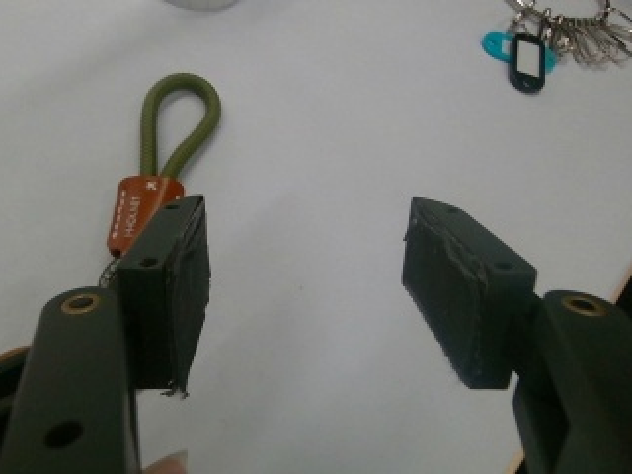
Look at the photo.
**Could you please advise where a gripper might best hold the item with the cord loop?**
By its cord loop

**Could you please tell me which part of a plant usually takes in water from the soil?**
The roots

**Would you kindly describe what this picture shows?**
Two dark gripper jaws are open above a white surface, with a looped cord keychain on the left and a bunch of keyring items at the top right.

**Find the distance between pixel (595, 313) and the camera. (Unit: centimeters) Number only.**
7.5

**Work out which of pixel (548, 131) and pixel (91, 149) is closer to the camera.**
pixel (91, 149)

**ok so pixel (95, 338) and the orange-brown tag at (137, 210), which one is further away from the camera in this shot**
orange-brown tag at (137, 210)

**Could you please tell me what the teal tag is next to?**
A black tag with a pale label

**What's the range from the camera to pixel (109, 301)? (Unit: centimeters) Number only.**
7.2

